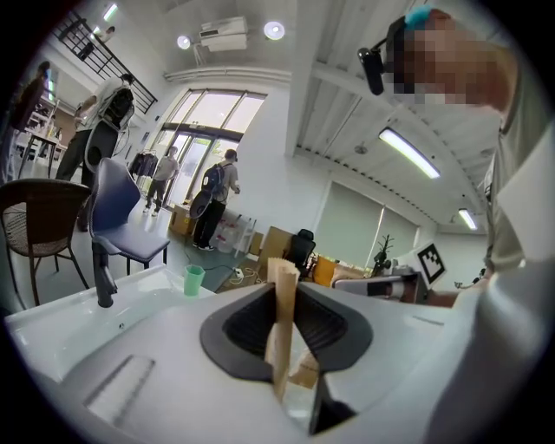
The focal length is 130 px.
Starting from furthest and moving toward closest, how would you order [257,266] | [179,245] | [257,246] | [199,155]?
[199,155], [257,246], [257,266], [179,245]

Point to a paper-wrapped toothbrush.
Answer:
(282, 303)

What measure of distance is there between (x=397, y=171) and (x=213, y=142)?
448.3 cm

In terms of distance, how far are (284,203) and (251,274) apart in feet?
5.299

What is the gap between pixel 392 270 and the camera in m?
0.180

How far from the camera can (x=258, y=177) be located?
2818 mm

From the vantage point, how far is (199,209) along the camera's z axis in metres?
1.752

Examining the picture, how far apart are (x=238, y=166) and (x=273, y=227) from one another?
1609mm

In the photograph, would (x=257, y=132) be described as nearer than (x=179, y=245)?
No

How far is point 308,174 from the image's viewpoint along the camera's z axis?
2.888 m

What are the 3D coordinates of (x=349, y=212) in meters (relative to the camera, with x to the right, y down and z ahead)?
(1.693, -0.219, 3.011)

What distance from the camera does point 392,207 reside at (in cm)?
298.7

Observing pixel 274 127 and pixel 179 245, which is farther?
pixel 274 127

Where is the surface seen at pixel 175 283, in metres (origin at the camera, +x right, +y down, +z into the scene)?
(-0.391, 0.231, 0.381)

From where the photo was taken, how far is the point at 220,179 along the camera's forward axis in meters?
1.863

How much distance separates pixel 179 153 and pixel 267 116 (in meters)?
2.712

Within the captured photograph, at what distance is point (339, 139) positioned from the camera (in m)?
2.060

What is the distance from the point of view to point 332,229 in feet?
9.770
